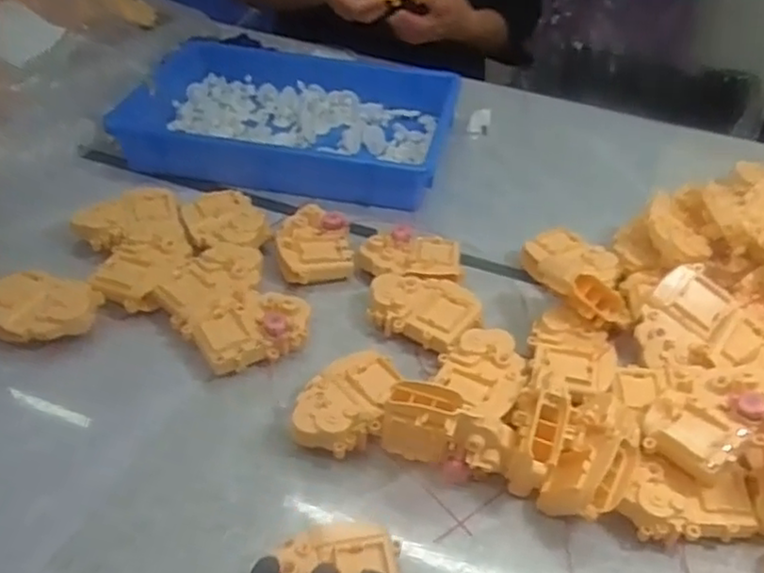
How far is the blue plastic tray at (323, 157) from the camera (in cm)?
85.2
